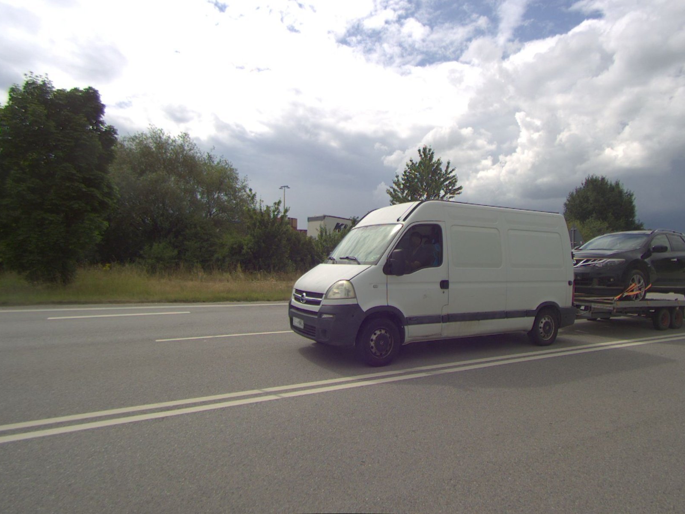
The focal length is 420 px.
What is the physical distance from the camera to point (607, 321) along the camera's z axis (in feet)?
33.6

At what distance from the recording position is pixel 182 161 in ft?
104

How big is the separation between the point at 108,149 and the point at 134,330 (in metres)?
13.8

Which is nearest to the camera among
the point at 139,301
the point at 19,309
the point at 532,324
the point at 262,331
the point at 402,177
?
the point at 532,324

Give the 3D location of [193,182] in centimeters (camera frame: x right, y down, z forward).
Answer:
(-1112, -534, 3160)

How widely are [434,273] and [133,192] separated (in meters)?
26.2

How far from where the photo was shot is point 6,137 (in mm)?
16793

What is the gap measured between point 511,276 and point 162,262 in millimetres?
22288

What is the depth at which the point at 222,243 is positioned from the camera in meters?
27.5

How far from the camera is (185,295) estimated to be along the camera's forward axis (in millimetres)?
15098

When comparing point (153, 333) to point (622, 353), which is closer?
point (622, 353)

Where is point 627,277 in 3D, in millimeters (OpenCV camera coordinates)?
(6308, 440, 9229)

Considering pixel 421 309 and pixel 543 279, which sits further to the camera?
pixel 543 279

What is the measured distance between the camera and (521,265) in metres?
7.30

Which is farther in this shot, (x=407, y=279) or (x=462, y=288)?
(x=462, y=288)

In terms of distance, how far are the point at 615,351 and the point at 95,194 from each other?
18.9 meters

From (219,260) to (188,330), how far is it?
65.6ft

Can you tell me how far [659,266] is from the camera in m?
9.46

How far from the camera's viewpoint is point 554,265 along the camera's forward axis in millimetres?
7701

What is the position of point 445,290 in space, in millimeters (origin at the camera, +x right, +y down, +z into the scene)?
(1582, 498, 6473)

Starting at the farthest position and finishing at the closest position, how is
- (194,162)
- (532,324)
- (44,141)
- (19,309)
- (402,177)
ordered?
(194,162) > (402,177) > (44,141) > (19,309) > (532,324)

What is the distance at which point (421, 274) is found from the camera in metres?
6.27

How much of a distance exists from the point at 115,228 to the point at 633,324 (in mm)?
27942
